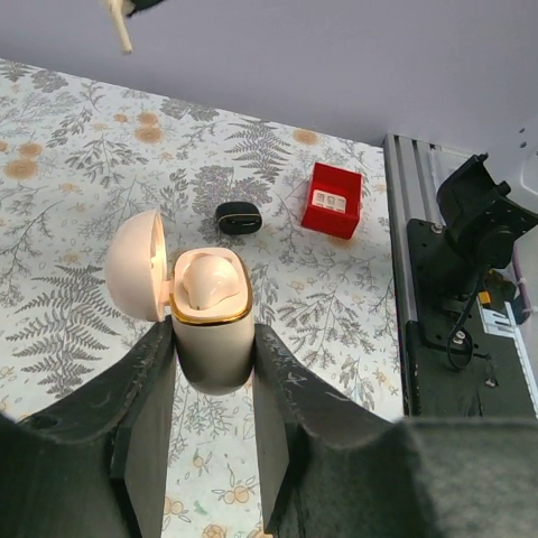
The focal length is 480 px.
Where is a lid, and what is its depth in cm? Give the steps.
Position in the image: (136, 258)
Edge pixels: (130, 217), (141, 319)
Size in the image = √((141 - 130)² + (319 - 217)²) = 103 px
Real size ≈ 2.7 cm
Depth = focal length · real size / size in the image = 480 · 2.7 / 103 = 12.6 cm
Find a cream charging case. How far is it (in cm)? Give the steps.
Position in the image: (212, 330)
Edge pixels: (122, 223), (250, 358)
Size in the image = √((250 - 122)² + (358 - 223)²) = 186 px
Real size ≈ 5.0 cm
Depth = focal length · real size / size in the image = 480 · 5.0 / 186 = 12.9 cm
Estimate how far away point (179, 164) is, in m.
0.645
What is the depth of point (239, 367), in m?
0.131
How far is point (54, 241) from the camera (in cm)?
52.2
